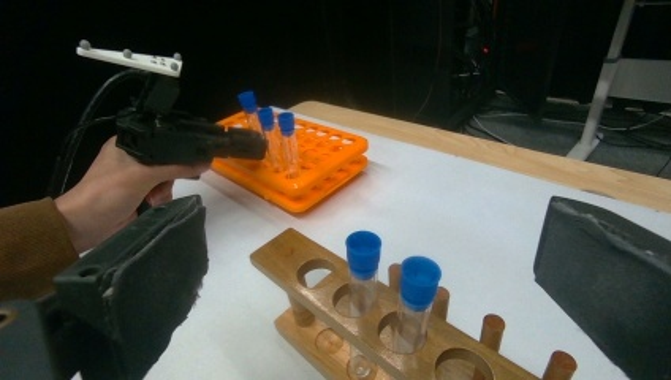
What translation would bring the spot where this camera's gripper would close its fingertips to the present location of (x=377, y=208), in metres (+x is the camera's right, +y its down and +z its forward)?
(0.038, 0.011, 0.265)

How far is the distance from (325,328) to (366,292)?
97 millimetres

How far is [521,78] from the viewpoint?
1666 millimetres

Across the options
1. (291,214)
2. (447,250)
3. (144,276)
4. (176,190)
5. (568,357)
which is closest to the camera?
(144,276)

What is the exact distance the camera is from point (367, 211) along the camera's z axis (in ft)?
1.230

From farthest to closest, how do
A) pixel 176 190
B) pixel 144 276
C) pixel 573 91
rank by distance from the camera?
pixel 573 91 > pixel 176 190 > pixel 144 276

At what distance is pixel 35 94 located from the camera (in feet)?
2.715

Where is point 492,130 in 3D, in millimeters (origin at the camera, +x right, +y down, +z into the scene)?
(815, -309, 1759)

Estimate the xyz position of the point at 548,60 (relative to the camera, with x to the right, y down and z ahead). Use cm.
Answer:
(87.2, -52.9, 138.8)

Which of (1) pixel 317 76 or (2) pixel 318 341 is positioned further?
(1) pixel 317 76

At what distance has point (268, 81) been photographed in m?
1.414

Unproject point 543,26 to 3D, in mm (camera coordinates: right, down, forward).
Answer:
(870, -685, 1416)

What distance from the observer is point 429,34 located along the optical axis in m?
1.416

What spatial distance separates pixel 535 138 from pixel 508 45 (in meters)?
0.547

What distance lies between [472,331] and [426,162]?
0.785ft

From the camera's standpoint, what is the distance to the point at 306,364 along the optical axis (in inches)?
9.57

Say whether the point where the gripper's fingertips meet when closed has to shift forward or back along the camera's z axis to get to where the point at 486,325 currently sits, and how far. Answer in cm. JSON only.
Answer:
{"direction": "forward", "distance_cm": 5.9}

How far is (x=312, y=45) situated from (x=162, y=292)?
5.419 feet

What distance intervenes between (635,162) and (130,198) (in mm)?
1746

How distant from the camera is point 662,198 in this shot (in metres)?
0.356

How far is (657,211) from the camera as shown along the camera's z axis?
317mm

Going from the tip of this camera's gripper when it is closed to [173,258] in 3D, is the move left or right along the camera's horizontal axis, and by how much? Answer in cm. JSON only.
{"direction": "left", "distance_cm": 4.3}

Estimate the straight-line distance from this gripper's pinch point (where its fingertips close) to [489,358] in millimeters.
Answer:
92

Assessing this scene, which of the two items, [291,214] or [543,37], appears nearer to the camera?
[291,214]

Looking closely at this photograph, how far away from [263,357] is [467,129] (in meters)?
1.792

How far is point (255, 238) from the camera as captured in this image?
14.31 inches

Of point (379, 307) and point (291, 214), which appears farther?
point (291, 214)
